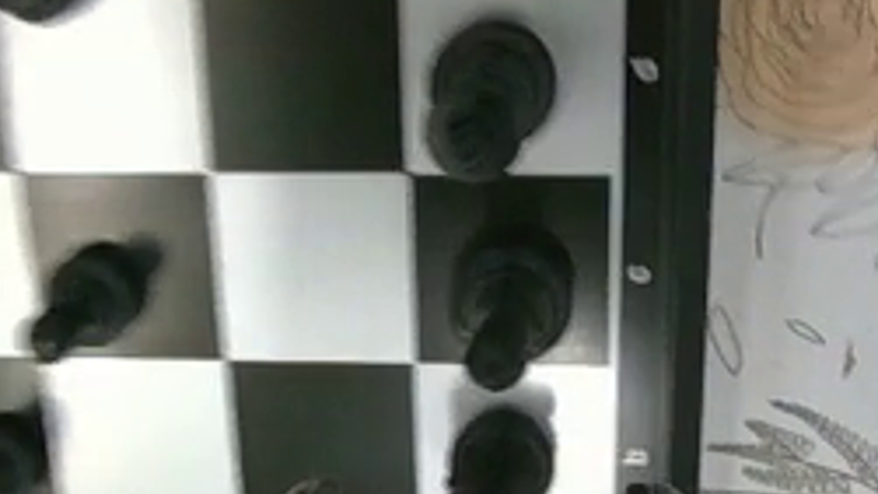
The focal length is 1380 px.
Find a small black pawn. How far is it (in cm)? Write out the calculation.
Location: (99, 289)
Endpoints: (58, 267), (122, 331)
Size in the image = sqrt((122 - 58)^2 + (331 - 267)^2) = 91 px
True size: about 1.4 cm
Distance = focal length * true size / size in the image = 1380 * 1.4 / 91 = 21.2 cm
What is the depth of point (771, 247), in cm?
23.1
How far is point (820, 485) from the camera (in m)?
0.24
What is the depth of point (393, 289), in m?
0.22
